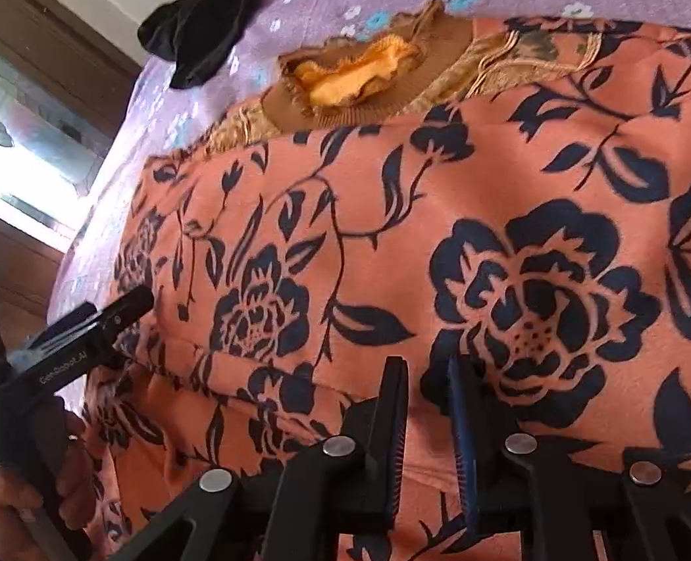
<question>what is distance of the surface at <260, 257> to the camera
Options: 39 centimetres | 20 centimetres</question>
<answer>20 centimetres</answer>
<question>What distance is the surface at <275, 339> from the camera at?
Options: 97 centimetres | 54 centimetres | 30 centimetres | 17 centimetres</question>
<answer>17 centimetres</answer>
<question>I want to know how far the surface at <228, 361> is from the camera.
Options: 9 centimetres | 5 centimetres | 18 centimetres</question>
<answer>18 centimetres</answer>
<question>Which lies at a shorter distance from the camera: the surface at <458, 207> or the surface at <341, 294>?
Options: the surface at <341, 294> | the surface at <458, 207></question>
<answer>the surface at <458, 207></answer>
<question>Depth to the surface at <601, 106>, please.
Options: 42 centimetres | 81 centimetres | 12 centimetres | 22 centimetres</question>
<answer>12 centimetres</answer>
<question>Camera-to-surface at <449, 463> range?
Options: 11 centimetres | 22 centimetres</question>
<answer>11 centimetres</answer>
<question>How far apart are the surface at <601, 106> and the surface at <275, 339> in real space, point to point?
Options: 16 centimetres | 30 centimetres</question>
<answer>16 centimetres</answer>
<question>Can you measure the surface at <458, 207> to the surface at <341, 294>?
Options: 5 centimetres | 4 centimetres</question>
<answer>5 centimetres</answer>
